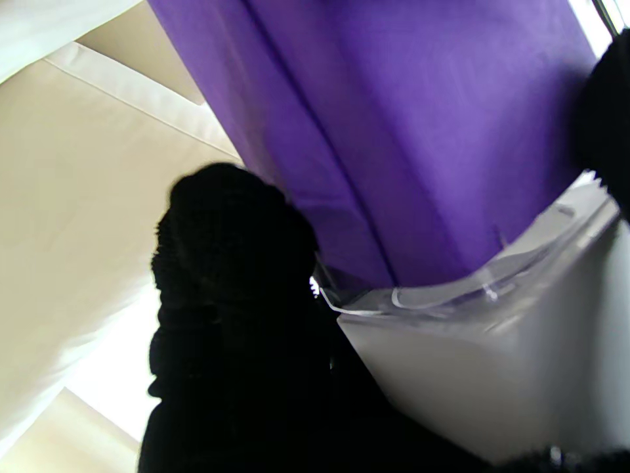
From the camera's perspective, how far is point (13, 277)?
0.335 meters

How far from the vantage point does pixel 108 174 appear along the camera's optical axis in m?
0.363

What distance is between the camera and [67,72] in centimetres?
36.5

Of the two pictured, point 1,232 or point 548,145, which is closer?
point 548,145

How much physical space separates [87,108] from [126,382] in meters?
0.259

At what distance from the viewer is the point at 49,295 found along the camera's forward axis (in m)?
0.340

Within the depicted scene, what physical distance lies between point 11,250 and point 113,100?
16.2cm

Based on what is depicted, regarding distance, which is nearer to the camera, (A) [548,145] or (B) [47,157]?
(A) [548,145]

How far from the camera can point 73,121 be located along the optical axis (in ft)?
1.185

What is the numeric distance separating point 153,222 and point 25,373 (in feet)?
0.521

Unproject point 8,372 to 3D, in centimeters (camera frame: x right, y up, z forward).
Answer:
(-25.1, -11.2, 32.6)

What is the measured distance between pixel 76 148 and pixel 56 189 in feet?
0.136

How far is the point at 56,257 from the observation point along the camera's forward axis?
344 mm

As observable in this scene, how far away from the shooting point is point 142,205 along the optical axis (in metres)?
0.367

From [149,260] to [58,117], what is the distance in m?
0.155

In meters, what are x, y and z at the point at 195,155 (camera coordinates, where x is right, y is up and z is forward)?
(-0.121, 0.084, 0.387)

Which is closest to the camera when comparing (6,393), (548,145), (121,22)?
(548,145)

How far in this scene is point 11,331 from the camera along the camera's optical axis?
1.083 feet

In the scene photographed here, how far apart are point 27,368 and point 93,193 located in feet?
0.517

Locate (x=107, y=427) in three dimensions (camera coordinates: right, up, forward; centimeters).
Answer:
(-18.0, -16.8, 33.9)

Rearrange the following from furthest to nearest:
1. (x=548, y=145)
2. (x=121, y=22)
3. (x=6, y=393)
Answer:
(x=121, y=22), (x=6, y=393), (x=548, y=145)

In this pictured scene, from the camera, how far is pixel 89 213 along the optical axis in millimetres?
355
